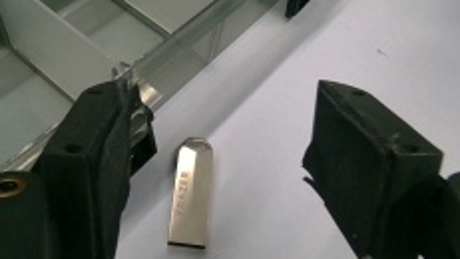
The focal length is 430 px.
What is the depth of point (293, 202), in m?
0.150
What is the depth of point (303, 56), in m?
0.188
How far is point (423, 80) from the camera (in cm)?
18.8
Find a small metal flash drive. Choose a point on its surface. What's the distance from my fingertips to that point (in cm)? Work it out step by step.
Where the fingertips would meet: pixel (233, 123), depth ≈ 11.2 cm
Small metal flash drive: pixel (190, 194), depth ≈ 14.4 cm
Ahead = object depth - fingertip depth = 14.4 - 11.2 = 3.2 cm
Right of the fingertips ≈ -1.2 cm
Down from the fingertips ≈ 2.4 cm
Straight-line distance = sqrt(ahead^2 + right^2 + down^2) = sqrt(3.2^2 + (-1.2)^2 + 2.4^2) = 4.2 cm
